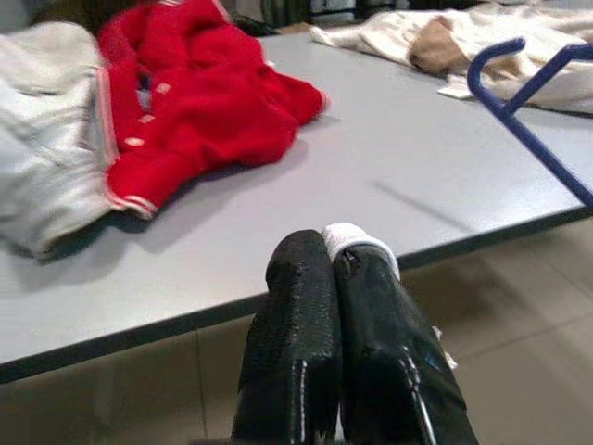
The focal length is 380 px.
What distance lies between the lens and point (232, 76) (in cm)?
32.5

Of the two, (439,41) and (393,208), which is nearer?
(393,208)

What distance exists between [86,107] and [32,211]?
100 millimetres

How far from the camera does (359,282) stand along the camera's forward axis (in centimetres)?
7.1

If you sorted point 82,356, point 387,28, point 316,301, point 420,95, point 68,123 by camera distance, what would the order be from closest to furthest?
point 316,301 → point 82,356 → point 68,123 → point 420,95 → point 387,28

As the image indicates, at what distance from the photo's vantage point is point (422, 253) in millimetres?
244

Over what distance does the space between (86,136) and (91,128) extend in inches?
0.49

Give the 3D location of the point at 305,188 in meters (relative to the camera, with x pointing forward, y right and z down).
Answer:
(0.306, 0.004, -0.031)

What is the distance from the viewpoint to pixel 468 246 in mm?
251

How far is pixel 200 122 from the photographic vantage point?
301 millimetres

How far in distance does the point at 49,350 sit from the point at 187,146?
165 mm

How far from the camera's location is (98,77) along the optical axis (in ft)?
1.021

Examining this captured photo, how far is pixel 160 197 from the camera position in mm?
266

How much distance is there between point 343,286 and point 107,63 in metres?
0.383

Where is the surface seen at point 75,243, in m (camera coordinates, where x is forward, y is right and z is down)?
(0.257, -0.154, 0.011)

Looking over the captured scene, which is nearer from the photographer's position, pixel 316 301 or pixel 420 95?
pixel 316 301

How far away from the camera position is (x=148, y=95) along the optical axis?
0.368 m

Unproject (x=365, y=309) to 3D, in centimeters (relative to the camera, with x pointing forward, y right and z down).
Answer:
(6.5, 1.1, 1.4)

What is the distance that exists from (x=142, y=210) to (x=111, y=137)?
7.5 cm

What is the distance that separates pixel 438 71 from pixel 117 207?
462 millimetres

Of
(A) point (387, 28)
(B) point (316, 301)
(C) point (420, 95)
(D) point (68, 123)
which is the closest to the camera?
(B) point (316, 301)

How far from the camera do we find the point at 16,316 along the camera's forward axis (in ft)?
0.693
